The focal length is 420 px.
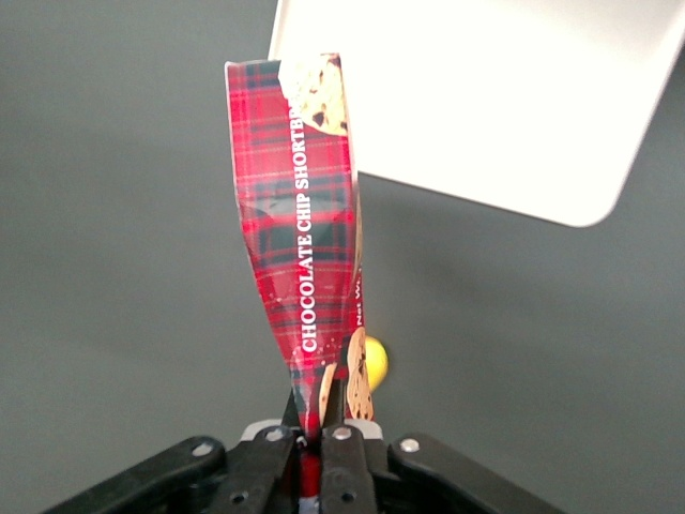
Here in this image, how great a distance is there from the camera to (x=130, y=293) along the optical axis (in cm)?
53.4

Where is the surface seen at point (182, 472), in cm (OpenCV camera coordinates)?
(-3.9, 5.1, 10.0)

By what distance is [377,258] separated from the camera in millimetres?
483

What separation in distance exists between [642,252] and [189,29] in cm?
54.7

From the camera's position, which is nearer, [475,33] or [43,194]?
[475,33]

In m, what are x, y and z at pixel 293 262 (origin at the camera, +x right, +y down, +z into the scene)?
(-0.016, 0.000, 0.128)

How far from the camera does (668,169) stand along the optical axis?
42.3 centimetres

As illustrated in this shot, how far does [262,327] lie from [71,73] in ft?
1.21

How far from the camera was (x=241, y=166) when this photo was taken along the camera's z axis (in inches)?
5.05

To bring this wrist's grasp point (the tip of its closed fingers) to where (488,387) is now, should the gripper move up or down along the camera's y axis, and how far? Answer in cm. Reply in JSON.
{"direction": "down", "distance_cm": 10.0}

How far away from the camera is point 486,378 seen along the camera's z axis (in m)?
0.51

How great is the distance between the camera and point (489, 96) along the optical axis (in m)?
0.43

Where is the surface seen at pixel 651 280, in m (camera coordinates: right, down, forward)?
(0.337, 0.019, 0.454)

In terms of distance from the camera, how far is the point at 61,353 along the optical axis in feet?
1.88

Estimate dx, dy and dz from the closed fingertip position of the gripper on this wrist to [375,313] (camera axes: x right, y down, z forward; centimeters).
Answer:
(4.8, 0.9, 33.9)

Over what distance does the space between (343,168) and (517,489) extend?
96 millimetres

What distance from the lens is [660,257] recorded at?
0.45 meters

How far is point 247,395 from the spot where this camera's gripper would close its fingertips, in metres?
0.42

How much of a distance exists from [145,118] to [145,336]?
277mm

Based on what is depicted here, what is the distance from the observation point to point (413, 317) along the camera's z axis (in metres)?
0.50

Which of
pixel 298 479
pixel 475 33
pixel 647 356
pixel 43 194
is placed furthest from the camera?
pixel 43 194

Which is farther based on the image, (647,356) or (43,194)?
(43,194)

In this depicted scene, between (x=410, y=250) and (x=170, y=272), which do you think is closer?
(x=410, y=250)

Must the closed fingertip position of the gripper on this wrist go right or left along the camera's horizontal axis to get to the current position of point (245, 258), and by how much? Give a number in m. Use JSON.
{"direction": "left", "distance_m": 0.109}

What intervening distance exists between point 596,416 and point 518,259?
0.22 meters

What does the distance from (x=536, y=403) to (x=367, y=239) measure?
0.29m

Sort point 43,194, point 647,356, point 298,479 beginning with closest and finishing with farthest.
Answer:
1. point 298,479
2. point 647,356
3. point 43,194
